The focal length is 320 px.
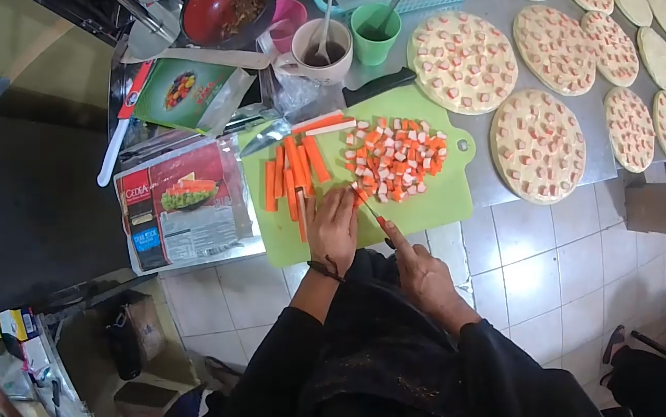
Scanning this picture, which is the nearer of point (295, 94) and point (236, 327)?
point (295, 94)

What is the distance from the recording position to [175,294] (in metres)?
1.295

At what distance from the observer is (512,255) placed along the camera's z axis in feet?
3.928

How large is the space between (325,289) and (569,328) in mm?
1467

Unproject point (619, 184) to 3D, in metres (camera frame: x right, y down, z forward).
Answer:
(1.449, -0.141, 1.130)

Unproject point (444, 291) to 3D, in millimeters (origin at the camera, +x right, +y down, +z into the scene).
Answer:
(153, 114, 411)

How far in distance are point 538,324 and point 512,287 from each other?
0.853ft

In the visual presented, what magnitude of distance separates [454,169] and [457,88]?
136 millimetres

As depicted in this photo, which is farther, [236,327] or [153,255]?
[236,327]

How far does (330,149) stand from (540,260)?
1191 mm

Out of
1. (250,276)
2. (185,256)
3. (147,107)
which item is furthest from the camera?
(250,276)

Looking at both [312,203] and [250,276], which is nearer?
[312,203]

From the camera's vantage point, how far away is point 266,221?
1.682 feet

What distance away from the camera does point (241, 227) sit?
1.749 feet

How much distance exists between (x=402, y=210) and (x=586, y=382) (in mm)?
1764

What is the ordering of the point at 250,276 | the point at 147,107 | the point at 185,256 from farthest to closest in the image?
the point at 250,276 → the point at 185,256 → the point at 147,107

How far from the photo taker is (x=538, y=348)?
1.195m

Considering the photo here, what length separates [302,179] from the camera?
497mm

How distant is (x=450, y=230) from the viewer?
47.43 inches

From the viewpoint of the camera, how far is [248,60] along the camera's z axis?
0.416 m

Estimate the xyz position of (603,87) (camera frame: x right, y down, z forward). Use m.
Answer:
(0.610, -0.290, 0.491)

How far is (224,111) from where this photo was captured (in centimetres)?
41.6

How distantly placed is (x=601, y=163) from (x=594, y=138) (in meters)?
0.052
